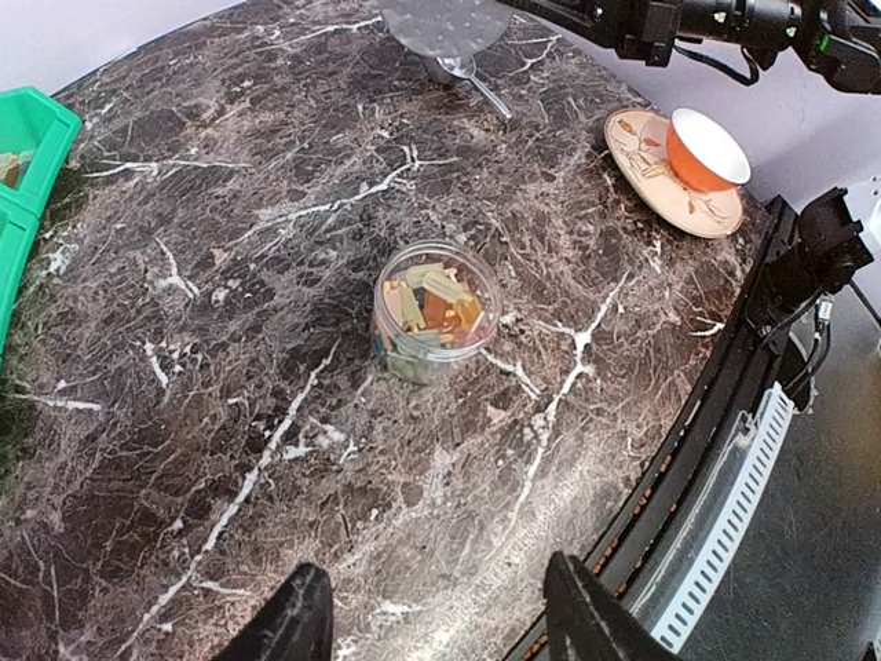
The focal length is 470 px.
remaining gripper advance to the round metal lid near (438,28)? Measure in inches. 9.5
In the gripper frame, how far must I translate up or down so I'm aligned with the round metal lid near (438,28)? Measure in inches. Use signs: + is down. -6.2
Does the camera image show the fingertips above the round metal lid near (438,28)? no
